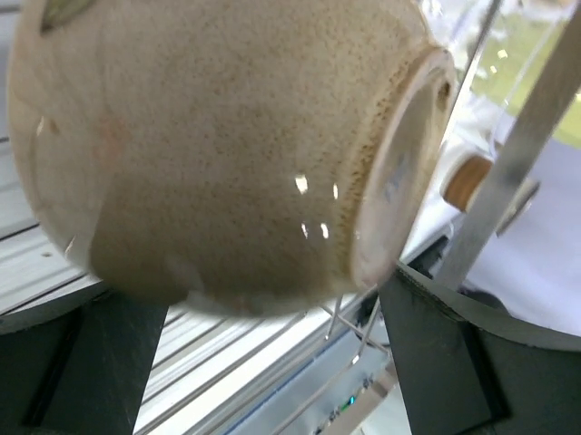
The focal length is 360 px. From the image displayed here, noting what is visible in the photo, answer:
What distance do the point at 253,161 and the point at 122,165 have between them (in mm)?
25

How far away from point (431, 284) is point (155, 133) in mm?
88

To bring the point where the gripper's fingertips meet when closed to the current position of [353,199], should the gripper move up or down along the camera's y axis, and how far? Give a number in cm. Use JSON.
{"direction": "up", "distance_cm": 2.2}

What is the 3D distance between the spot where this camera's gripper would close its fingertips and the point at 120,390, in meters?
0.07

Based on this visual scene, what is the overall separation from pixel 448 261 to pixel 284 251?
0.14 meters

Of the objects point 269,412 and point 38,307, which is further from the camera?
point 269,412

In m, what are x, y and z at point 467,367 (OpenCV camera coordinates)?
(0.038, 0.031, 0.074)

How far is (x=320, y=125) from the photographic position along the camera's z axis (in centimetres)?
7.0

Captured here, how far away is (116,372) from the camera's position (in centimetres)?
10.1

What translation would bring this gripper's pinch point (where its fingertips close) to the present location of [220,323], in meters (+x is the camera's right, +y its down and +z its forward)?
(-0.048, 0.064, 0.128)

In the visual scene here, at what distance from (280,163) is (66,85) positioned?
0.148 feet

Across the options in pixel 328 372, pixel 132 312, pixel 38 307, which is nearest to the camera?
pixel 38 307

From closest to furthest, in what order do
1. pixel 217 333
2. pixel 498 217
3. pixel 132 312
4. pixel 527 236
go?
pixel 132 312 < pixel 498 217 < pixel 217 333 < pixel 527 236

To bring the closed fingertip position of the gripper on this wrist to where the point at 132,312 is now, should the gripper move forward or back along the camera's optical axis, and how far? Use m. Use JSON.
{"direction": "back", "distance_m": 0.039}

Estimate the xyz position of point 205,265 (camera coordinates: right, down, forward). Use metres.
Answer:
(-0.017, 0.009, 0.071)

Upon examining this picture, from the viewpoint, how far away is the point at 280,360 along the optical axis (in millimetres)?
412

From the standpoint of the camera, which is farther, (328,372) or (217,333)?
(328,372)

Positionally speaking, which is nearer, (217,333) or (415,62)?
(415,62)

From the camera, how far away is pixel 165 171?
68 millimetres

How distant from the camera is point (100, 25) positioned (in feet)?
0.22

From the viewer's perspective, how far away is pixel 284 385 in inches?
18.86

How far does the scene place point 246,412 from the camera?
442 millimetres

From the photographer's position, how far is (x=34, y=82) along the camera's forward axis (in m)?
0.07

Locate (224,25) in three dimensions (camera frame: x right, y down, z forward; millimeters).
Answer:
(-12, -36, 66)

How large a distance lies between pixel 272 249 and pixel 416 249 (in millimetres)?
483

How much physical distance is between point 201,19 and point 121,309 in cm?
8.1

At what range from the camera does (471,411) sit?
73 millimetres
